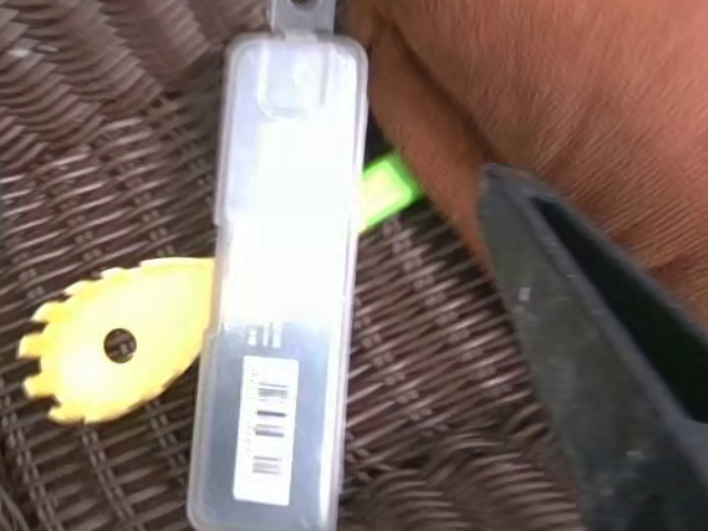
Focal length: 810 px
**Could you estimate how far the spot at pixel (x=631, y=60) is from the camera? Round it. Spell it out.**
Seventeen centimetres

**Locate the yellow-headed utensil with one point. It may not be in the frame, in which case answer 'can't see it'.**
(x=116, y=353)

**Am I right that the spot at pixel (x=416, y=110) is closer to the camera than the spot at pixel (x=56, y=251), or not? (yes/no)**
Yes

